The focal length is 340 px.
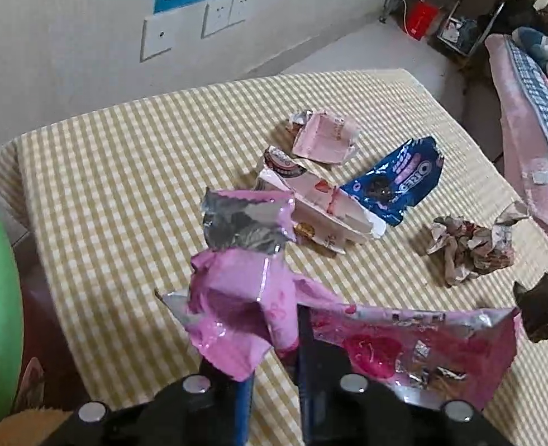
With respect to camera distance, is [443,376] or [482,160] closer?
[443,376]

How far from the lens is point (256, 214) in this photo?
97 millimetres

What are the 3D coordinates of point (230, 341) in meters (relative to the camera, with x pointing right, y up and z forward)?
(-0.011, -0.031, 0.085)

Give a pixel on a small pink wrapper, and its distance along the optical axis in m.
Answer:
(327, 138), 0.308 m

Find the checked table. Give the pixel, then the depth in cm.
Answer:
(112, 183), 24.4 cm

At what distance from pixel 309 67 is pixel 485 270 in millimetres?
1212

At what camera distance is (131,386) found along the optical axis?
0.173 metres

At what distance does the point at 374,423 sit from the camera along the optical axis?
2.47 inches

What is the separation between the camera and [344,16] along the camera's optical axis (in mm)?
1409

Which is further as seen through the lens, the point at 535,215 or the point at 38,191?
the point at 535,215

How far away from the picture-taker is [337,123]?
303 millimetres

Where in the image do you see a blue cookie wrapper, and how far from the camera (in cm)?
[397, 183], 31.4 cm

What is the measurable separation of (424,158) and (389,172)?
4.1 centimetres

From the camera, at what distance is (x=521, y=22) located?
1.392 metres

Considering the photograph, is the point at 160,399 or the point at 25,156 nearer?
the point at 160,399

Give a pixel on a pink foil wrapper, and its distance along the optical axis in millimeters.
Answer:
(246,306), 85 millimeters

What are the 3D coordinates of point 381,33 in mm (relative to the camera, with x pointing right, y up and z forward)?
(653, 1157, 1805)

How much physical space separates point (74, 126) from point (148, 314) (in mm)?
185

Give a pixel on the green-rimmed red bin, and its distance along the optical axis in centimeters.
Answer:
[0, 272], 15.7 centimeters

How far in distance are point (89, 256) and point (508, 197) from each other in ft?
1.635

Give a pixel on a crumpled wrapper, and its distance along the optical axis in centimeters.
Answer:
(470, 250), 26.7 centimeters

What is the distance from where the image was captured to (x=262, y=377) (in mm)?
200

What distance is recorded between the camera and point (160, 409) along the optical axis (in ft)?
0.226
